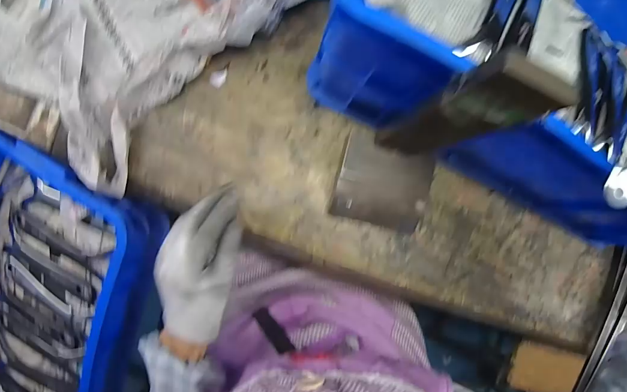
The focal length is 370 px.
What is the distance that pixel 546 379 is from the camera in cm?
69.2

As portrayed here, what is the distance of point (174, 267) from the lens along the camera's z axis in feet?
0.97

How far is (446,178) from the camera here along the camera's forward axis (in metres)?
0.42

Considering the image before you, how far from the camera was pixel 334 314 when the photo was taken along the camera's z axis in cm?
49.0

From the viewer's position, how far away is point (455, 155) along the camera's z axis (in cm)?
40.7

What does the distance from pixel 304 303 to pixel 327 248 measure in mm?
134

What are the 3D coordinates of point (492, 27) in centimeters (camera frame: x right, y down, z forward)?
(18.6, -19.8, 35.3)

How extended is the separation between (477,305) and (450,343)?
2.908 feet

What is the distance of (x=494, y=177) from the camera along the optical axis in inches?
16.32

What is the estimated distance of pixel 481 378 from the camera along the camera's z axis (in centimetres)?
110.2

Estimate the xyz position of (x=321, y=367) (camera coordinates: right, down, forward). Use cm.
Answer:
(0.2, 15.2, 30.9)

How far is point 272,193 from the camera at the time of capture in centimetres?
39.3

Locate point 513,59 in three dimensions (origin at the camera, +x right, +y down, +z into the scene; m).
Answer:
(0.091, -0.069, 0.152)

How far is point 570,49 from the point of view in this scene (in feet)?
1.25

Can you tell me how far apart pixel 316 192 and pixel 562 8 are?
44.8 cm

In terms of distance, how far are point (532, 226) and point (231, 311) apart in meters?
0.45
